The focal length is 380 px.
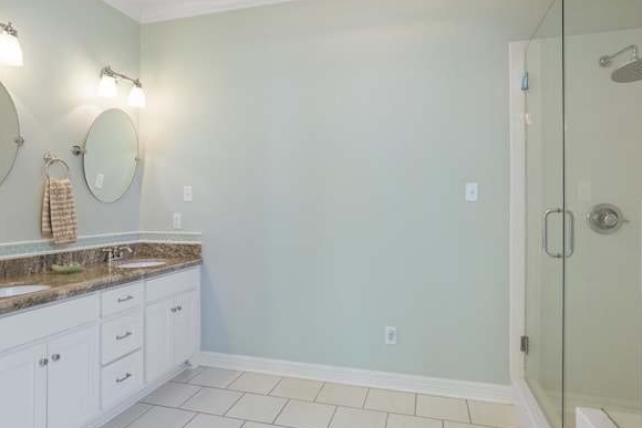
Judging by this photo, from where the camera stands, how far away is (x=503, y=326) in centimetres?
226

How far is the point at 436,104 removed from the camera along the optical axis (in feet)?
7.59

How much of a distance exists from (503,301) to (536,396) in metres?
0.50

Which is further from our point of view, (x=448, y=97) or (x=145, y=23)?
(x=145, y=23)

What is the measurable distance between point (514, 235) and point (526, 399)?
0.87 meters

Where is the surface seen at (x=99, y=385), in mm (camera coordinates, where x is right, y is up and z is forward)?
(-1084, -837, 1867)

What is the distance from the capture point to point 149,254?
2.85 m

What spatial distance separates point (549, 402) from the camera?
189cm

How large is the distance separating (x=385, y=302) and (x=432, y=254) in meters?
0.42

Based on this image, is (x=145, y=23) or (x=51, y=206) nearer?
(x=51, y=206)

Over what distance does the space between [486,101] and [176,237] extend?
2.27 meters

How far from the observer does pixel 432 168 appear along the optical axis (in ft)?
7.62

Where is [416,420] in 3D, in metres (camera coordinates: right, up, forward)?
(0.51, -1.10, 2.06)

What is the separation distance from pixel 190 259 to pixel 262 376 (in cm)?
95

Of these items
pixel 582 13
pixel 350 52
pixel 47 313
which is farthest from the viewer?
pixel 350 52

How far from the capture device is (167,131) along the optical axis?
9.19 ft

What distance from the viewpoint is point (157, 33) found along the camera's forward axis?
281 centimetres

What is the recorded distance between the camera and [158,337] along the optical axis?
2295mm

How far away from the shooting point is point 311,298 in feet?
8.33

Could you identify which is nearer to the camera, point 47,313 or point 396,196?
point 47,313

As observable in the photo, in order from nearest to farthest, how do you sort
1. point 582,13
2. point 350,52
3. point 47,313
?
1. point 47,313
2. point 582,13
3. point 350,52

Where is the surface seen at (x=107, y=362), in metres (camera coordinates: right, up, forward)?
(-1.07, -0.75, 1.92)

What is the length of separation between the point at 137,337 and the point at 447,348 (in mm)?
1799
